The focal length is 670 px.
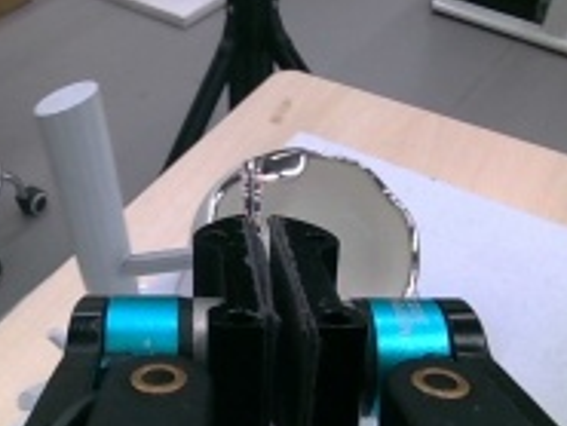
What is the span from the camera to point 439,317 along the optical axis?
0.276ft

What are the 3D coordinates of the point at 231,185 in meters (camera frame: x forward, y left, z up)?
(0.391, 0.032, 0.016)

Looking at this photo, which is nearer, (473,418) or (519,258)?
(473,418)

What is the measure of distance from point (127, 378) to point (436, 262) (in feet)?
1.500

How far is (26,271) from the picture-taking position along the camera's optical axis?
1.311 m

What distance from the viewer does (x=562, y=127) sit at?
176.3 centimetres

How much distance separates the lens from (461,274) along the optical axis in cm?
49.9

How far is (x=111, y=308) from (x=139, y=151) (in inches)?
61.92

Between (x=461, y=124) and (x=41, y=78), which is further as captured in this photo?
(x=41, y=78)

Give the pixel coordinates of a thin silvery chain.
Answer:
(252,197)

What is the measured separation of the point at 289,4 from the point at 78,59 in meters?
0.721

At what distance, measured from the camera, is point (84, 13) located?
6.974 ft

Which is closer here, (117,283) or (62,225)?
(117,283)

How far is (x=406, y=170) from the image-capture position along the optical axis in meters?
0.582

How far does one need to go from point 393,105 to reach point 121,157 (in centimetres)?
104.2

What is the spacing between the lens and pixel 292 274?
91 mm

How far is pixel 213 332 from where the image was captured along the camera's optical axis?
8.0 centimetres

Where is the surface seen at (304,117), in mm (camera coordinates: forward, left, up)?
(665, -18, 92)
